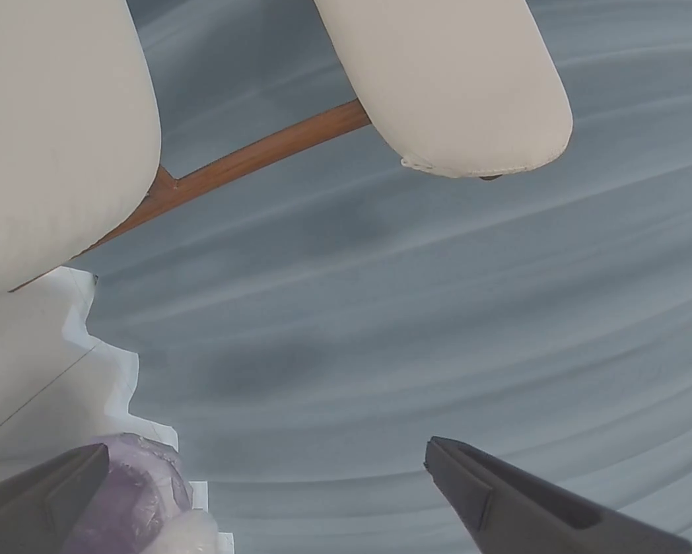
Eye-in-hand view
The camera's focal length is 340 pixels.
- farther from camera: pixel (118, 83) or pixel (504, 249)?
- Pixel (504, 249), I'd say.
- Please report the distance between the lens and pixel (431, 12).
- It's 222 millimetres away.
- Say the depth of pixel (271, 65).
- Roughly 400 millimetres.
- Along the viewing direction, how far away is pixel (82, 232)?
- I'd estimate 154 millimetres.
